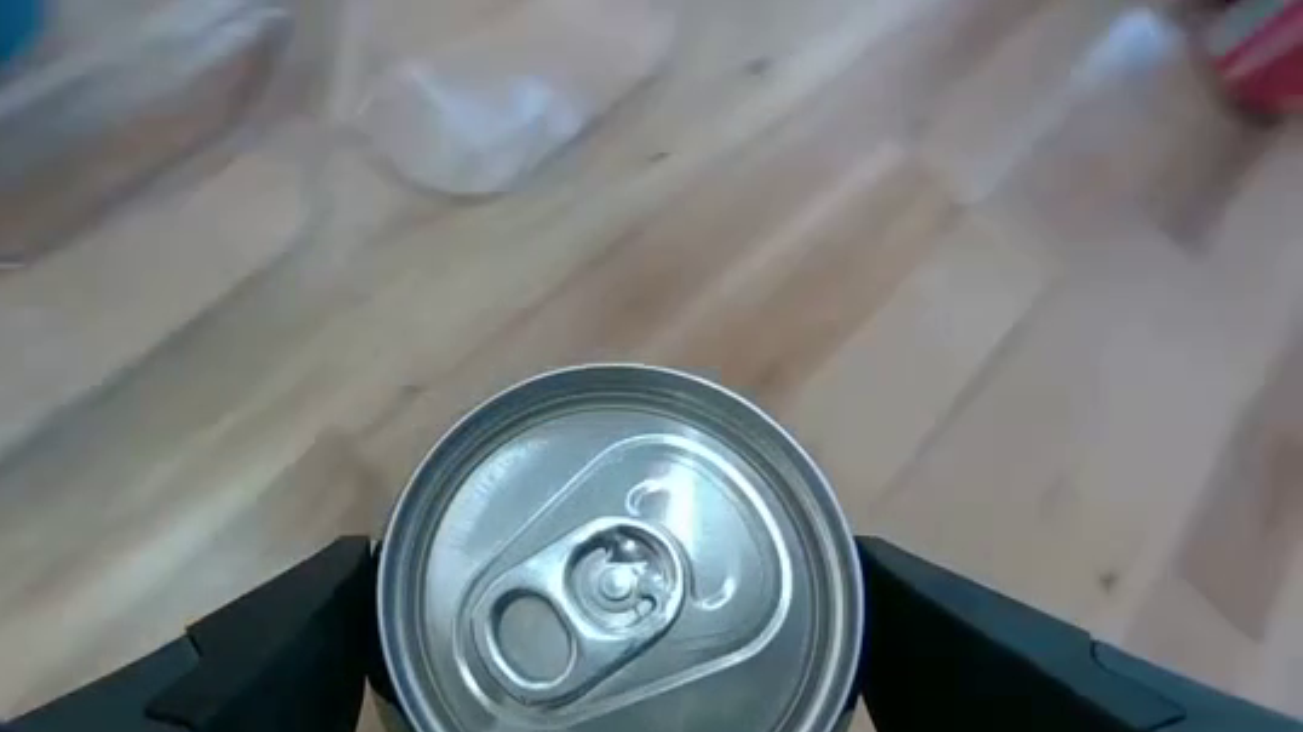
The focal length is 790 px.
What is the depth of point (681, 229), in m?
0.277
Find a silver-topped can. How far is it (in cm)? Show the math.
Location: (621, 575)
Edge pixels: (381, 618), (860, 618)
Apparent span = 860 - 381 = 479 px
True span ≈ 5.4 cm
Distance = focal length * true span / apparent span = 790 * 5.4 / 479 = 8.9 cm
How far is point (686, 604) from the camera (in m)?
0.089
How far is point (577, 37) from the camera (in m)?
0.300
